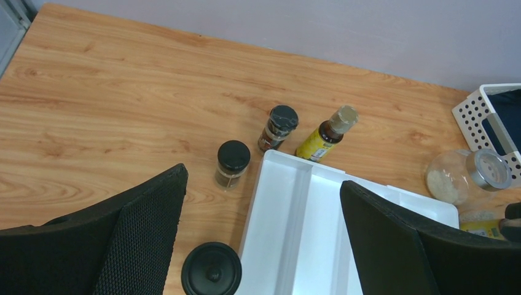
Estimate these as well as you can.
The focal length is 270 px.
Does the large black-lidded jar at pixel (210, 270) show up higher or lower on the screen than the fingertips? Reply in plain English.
In the picture, the large black-lidded jar at pixel (210, 270) appears lower than the fingertips.

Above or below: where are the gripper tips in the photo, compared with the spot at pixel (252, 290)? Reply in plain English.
In the photo, the gripper tips are above the spot at pixel (252, 290).

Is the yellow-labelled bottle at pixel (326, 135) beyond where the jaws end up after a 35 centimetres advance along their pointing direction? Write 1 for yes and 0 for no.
0

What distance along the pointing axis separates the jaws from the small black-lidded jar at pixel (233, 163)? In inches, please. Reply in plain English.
Looking down the gripper's axis, the fingertips are behind the small black-lidded jar at pixel (233, 163) by 4 inches.

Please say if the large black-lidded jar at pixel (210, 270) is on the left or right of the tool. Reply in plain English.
For alignment with the large black-lidded jar at pixel (210, 270), the direction of travel is left.

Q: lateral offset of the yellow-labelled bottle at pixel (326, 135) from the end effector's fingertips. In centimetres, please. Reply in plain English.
Laterally, the yellow-labelled bottle at pixel (326, 135) lies away from the gripper tips by 8 centimetres to the right.

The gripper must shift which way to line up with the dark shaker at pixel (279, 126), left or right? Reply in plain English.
From the hand's current position, the dark shaker at pixel (279, 126) is to the right.

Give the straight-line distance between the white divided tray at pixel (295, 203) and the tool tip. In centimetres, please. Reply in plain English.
The separation between the fingertips and the white divided tray at pixel (295, 203) measures 29 centimetres.

